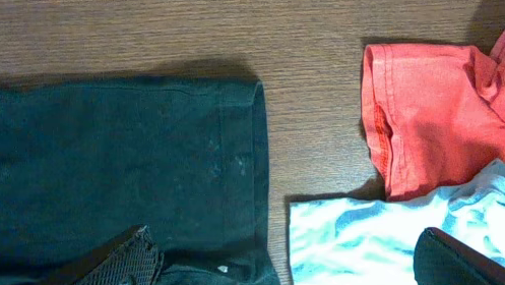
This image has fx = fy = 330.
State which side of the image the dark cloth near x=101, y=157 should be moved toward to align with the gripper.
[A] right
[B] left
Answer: A
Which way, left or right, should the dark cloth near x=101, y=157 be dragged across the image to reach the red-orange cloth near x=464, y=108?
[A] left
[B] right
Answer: B
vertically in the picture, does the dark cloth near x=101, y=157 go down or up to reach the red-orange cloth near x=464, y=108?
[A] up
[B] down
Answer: A
